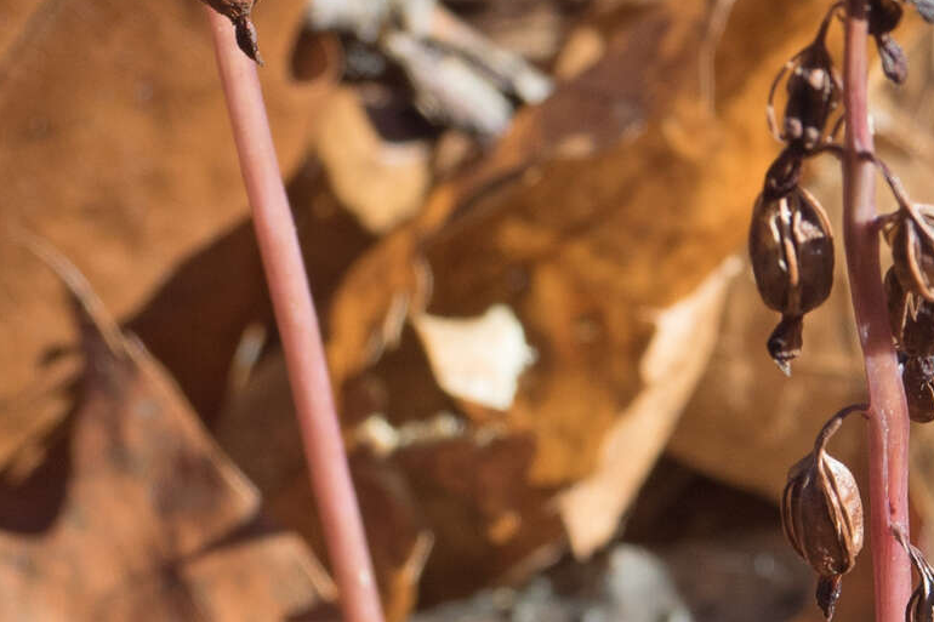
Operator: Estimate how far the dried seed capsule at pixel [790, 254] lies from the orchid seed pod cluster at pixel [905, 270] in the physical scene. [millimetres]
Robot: about 6 millimetres
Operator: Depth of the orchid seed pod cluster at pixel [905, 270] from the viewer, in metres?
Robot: about 0.142 metres
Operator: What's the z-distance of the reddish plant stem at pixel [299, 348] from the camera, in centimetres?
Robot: about 16.8 centimetres
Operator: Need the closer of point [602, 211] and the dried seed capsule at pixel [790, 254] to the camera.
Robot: the dried seed capsule at pixel [790, 254]
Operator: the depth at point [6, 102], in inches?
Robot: about 9.1 inches
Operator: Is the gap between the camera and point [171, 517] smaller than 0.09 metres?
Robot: nope
